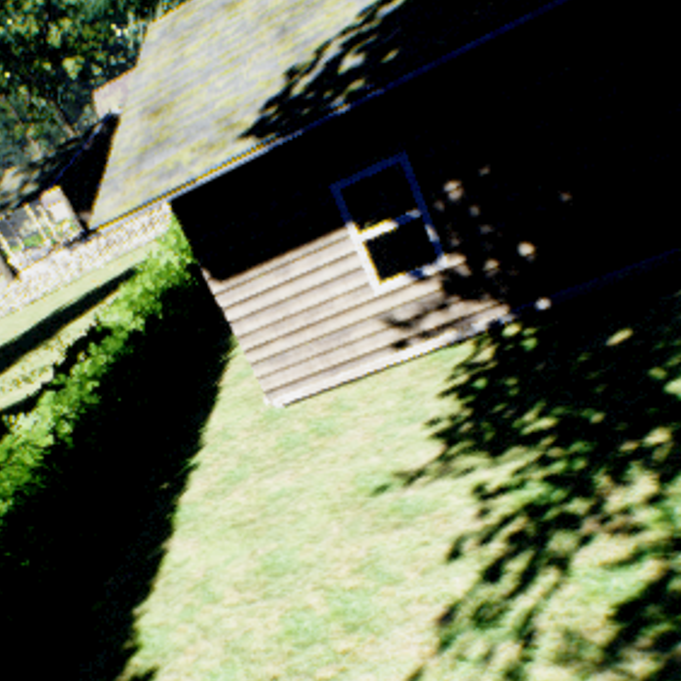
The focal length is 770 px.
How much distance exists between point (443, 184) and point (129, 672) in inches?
274

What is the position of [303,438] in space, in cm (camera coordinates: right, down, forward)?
(-53, 135, 1035)

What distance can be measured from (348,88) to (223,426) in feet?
17.7

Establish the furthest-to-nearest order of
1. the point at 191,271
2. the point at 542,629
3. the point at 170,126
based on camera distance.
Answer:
the point at 191,271 → the point at 170,126 → the point at 542,629

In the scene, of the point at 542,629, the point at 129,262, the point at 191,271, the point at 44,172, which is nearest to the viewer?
the point at 542,629

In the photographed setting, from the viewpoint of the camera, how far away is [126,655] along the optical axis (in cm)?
727

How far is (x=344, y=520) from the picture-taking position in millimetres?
8027

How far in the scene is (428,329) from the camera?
436 inches

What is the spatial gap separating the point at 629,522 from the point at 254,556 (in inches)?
147

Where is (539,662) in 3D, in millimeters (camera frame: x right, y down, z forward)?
(1378, 2257, 5305)

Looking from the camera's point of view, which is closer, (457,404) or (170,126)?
(457,404)

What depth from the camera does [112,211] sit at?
957cm

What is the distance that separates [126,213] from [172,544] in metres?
4.05

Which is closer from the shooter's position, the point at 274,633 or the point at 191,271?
the point at 274,633

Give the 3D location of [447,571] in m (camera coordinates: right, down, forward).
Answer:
(0.91, 2.01, 6.61)

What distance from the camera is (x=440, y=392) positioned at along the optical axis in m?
9.91

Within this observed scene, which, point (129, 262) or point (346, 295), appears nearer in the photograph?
point (346, 295)

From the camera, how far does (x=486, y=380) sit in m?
9.70

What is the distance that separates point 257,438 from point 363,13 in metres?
5.61

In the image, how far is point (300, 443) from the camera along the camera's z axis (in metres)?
10.2

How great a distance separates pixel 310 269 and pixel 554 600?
20.2 feet

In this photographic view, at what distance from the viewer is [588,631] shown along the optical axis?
542 centimetres

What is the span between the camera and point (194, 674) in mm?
6588
